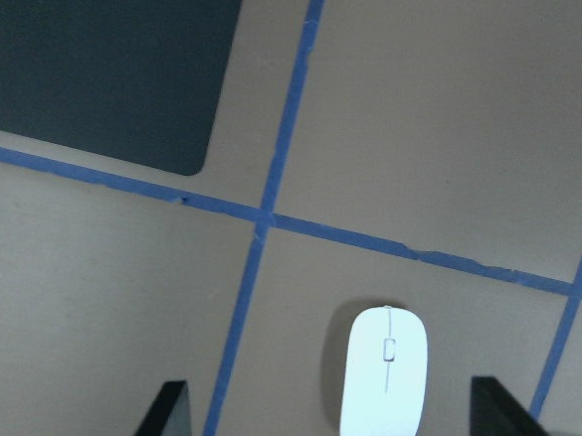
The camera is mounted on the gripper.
- Distance from the surface at x=416, y=187 to the mouse @ x=385, y=376 (inches)?
- 5.3 inches
- Where along the depth axis is the surface at x=223, y=29, counting from the camera (inches)?
- 12.2 inches
- Depth to the mouse @ x=385, y=376, please. Measure in inches.
- 12.7 inches
- How far away does the surface at x=98, y=21 sit from the point where this was shot (inches)?
- 12.0 inches
- What's the camera's distance to the surface at x=416, y=187 (inches)?
- 12.9 inches
